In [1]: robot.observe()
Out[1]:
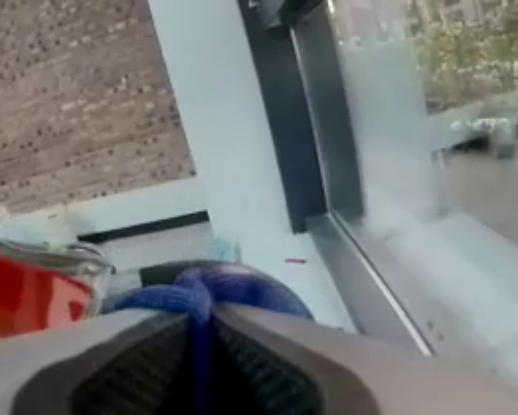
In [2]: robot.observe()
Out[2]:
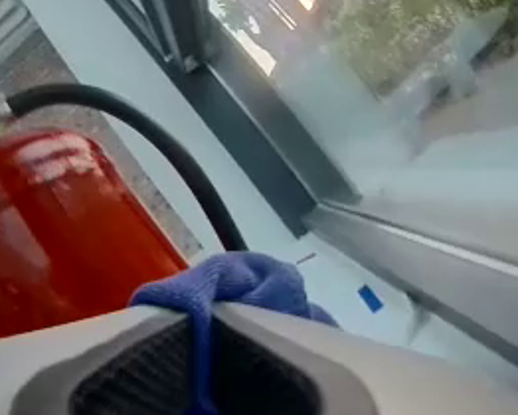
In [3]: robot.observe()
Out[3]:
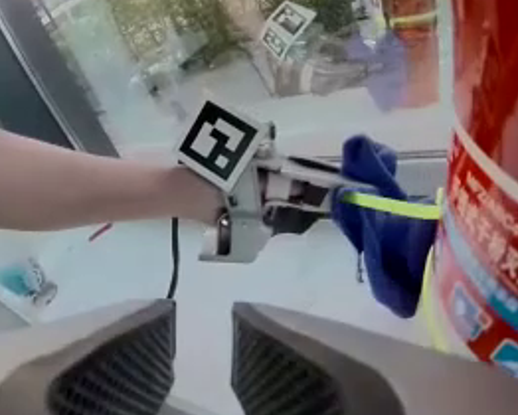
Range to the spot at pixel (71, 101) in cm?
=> 59.1
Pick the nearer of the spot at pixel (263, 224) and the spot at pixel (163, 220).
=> spot at pixel (263, 224)
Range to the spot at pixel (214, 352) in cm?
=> 35.1
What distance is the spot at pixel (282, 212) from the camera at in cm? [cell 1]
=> 97.3
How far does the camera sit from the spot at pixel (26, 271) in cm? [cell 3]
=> 42.2
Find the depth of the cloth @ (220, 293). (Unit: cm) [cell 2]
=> 11.2
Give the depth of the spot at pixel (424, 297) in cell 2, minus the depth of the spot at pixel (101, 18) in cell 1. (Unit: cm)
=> -115.4
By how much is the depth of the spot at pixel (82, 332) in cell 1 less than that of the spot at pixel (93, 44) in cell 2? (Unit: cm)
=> 73.4
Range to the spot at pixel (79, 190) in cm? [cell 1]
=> 198.8
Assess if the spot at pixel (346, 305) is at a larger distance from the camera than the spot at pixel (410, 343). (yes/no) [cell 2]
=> yes
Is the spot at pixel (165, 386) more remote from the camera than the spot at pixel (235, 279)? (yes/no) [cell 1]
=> no
